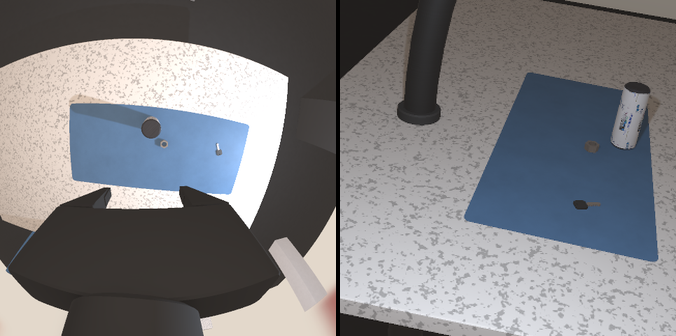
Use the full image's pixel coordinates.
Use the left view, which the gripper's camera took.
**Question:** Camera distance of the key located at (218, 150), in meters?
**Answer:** Around 0.580 m.

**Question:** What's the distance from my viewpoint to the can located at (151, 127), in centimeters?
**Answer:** Approximately 40.0 cm.

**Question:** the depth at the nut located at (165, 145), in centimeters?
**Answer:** 54.9 cm, roughly.

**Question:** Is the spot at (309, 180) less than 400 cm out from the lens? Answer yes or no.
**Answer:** Yes.

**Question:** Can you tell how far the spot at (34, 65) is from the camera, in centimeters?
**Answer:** It's roughly 37.4 cm from the lens.

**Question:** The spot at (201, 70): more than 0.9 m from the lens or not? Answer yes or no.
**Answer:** No.

